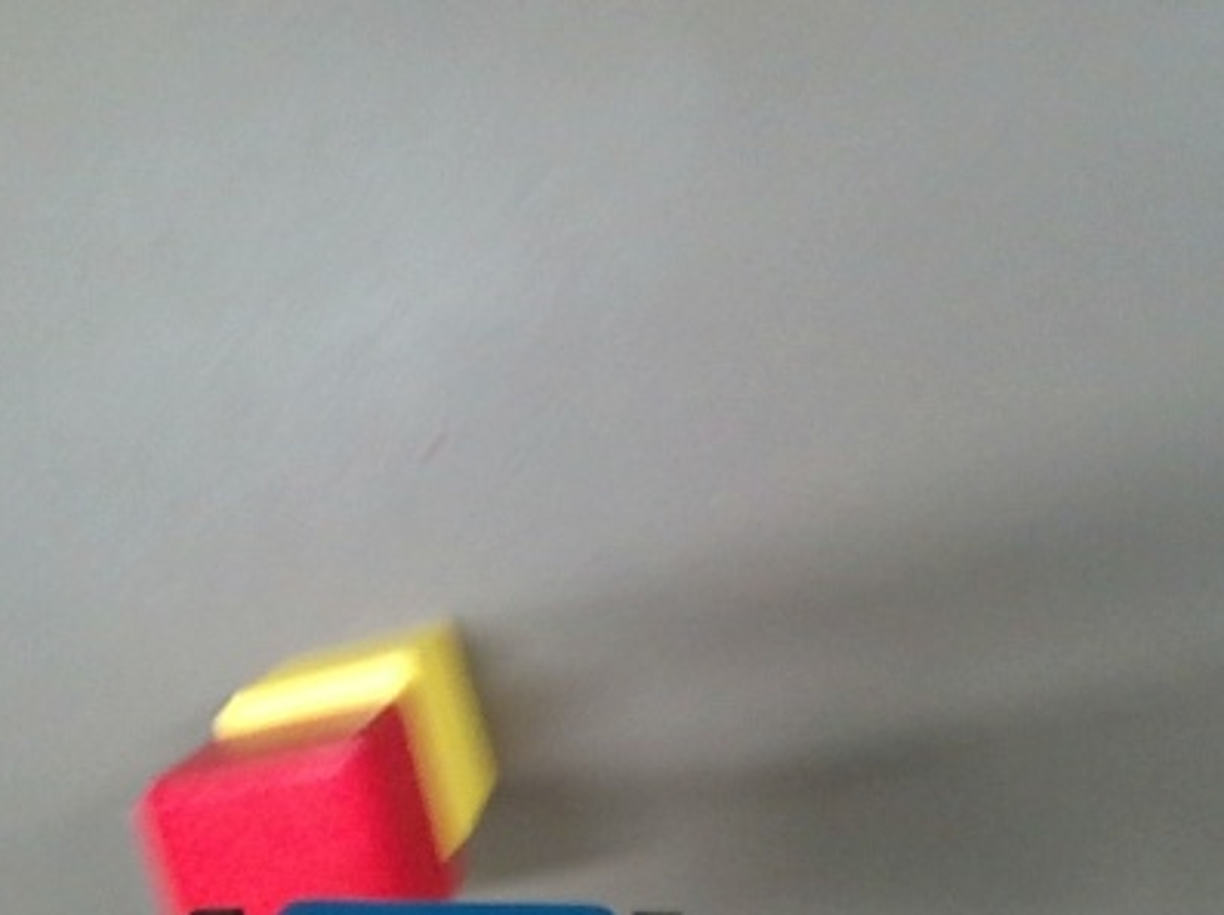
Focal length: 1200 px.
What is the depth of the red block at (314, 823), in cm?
25.6
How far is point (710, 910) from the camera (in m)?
0.330
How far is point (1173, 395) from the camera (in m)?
0.300
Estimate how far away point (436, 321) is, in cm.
32.1
